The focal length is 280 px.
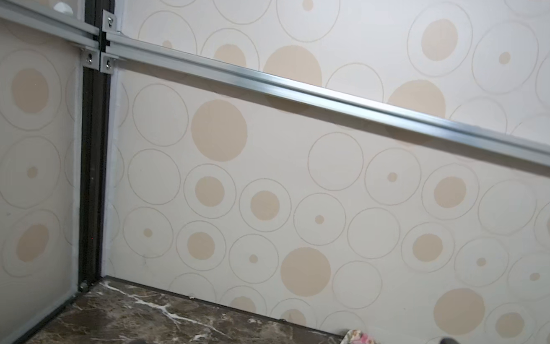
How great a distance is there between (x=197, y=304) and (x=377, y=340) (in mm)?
393

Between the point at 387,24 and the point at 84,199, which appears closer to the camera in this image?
the point at 387,24

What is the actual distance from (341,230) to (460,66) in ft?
1.114

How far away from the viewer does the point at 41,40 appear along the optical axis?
0.439 meters

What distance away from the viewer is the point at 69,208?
54.1 cm

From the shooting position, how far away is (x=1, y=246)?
16.52 inches

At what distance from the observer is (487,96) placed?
47.6 cm

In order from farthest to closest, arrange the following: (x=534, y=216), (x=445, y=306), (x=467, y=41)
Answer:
(x=445, y=306), (x=534, y=216), (x=467, y=41)

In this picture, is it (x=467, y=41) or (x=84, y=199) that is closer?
(x=467, y=41)

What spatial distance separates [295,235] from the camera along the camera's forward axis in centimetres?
56.3

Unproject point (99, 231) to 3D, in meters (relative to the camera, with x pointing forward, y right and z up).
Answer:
(0.579, -0.352, -0.115)

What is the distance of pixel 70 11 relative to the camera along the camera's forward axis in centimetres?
45.1

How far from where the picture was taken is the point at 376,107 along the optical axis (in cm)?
46.8

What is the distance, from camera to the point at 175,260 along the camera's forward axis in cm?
59.3

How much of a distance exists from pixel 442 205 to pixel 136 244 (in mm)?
621

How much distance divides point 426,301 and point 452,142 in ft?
1.018

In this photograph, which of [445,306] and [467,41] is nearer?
[467,41]

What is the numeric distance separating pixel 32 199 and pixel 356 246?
56.3 centimetres

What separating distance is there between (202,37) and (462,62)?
1.458 ft

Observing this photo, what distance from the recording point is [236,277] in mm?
587

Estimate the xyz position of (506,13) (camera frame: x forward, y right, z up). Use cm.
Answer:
(45.2, 37.3, 23.6)

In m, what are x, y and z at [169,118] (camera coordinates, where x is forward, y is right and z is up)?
(0.547, -0.195, 0.090)

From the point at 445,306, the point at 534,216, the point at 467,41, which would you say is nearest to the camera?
the point at 467,41
